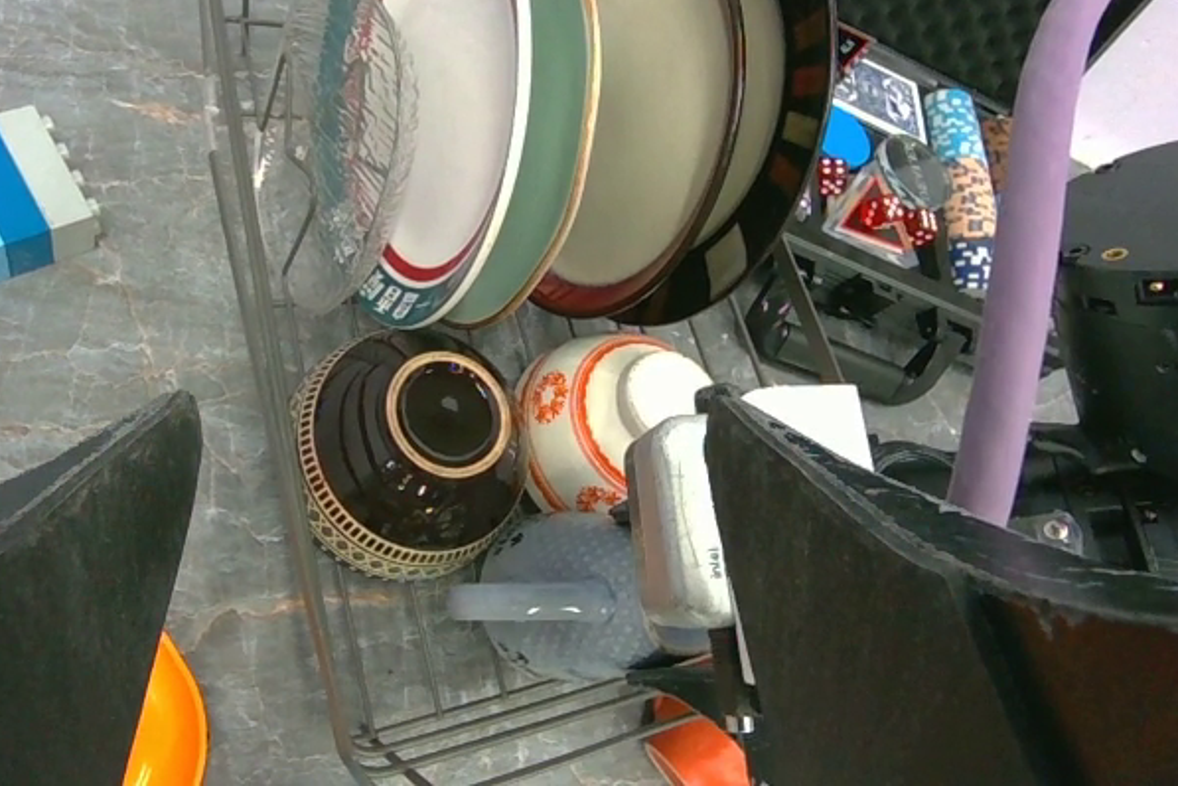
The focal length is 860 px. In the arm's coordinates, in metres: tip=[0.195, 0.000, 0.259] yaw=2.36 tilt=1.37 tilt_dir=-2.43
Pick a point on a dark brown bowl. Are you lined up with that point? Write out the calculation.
Dark brown bowl: pixel (411, 451)
Spot straight below the gripper: (257, 618)
Error right in the picture ≈ 0.041 m
Error up in the picture ≈ 0.051 m
Picture right, in the arm's axes = (cos(yaw), sin(yaw)) = (cos(2.36), sin(2.36)) = (-0.710, 0.704)
Picture up, in the arm's axes = (-sin(yaw), cos(yaw)) = (-0.704, -0.710)
Move = error right · picture right + error up · picture up = 0.041 · (-0.710, 0.704) + 0.051 · (-0.704, -0.710) = (-0.065, -0.007) m
Goal = tip + move = (0.195, 0.000) + (-0.065, -0.007) = (0.130, -0.007) m
Distance to move = √((-0.065)² + (-0.007)²) = 0.065 m
Lined up (within 0.02 m)? 0.065 ≥ 0.02, so no
